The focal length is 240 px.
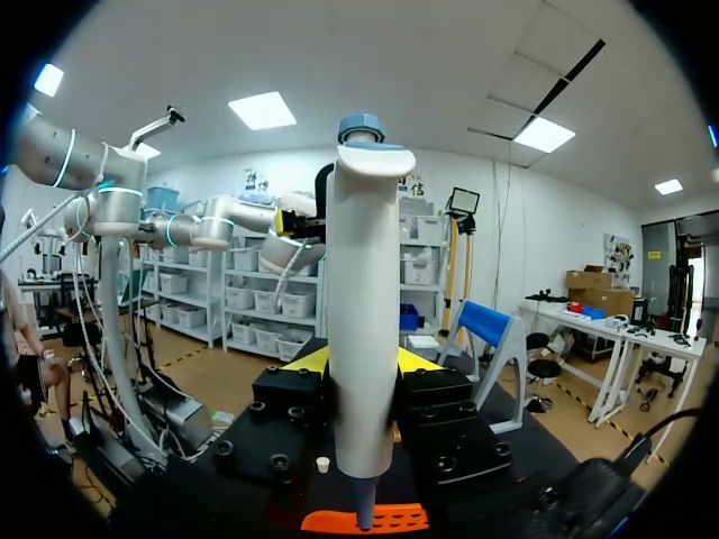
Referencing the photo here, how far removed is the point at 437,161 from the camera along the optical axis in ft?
8.92

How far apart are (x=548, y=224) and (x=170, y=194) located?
5.52 metres

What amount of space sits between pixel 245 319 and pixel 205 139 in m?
2.49

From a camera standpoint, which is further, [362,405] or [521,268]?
[521,268]

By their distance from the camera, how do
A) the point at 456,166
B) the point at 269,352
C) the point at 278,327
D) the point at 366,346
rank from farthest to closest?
the point at 456,166 → the point at 278,327 → the point at 269,352 → the point at 366,346

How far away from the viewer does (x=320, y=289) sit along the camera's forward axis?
7.308 ft

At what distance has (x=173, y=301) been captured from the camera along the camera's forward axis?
2670 millimetres

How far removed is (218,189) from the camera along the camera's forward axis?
2.90m

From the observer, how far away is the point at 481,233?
2662mm

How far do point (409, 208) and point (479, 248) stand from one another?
3.249 ft

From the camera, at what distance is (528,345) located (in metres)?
1.57

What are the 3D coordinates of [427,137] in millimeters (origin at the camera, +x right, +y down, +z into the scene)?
(743, -1472, 2453)

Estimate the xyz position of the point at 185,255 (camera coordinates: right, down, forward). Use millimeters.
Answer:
(-2516, -97, 2654)

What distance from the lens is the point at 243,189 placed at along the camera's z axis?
2871 millimetres

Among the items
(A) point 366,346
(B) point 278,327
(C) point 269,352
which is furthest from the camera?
(B) point 278,327

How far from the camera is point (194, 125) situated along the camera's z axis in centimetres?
197.0

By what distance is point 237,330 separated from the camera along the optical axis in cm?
236.0

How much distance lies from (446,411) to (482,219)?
3024mm

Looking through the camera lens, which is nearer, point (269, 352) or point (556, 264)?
point (269, 352)

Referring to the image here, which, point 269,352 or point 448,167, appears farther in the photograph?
point 448,167

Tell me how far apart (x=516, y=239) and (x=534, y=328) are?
119.5 cm

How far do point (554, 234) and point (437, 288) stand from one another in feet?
7.23

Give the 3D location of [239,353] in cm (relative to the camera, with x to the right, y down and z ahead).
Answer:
(-144.9, 105.7, 234.3)
